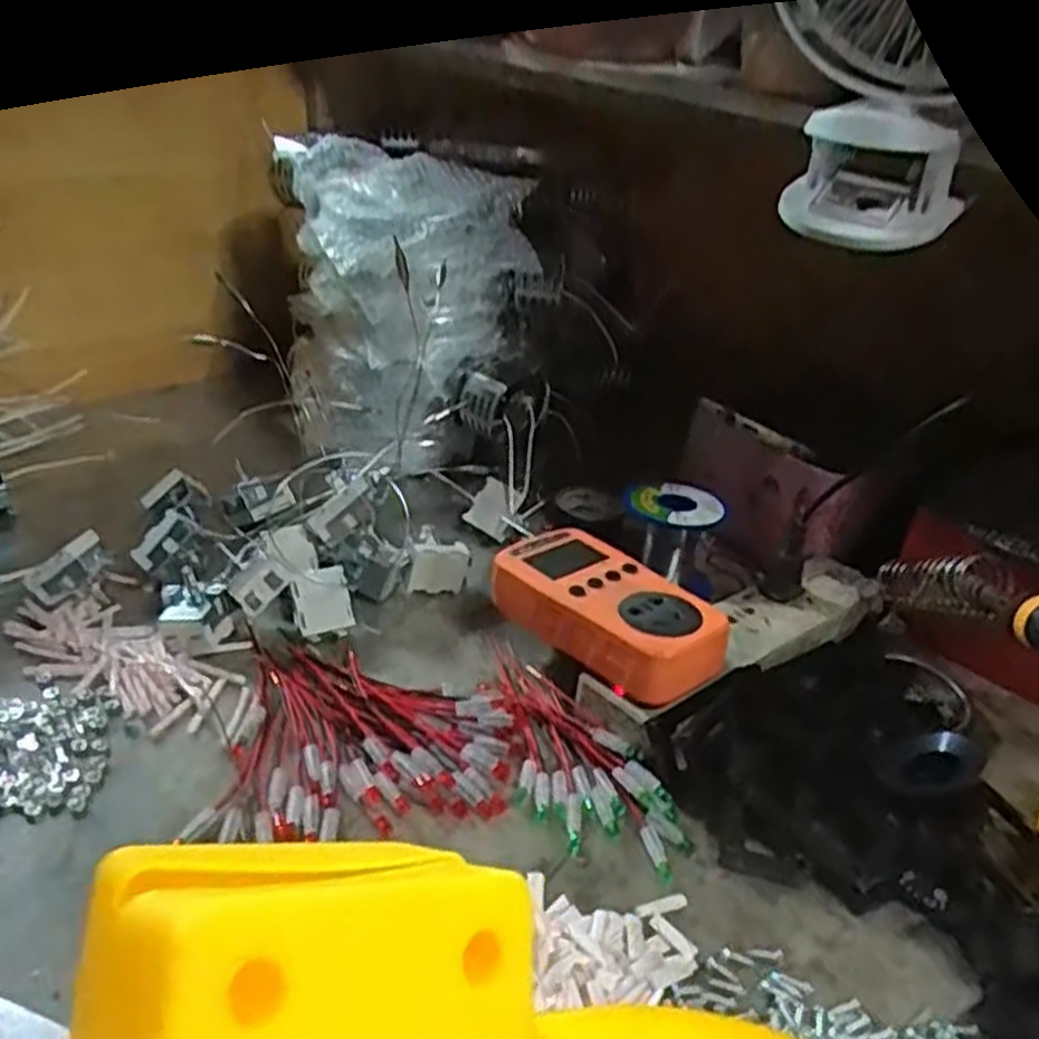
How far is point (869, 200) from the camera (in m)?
0.386
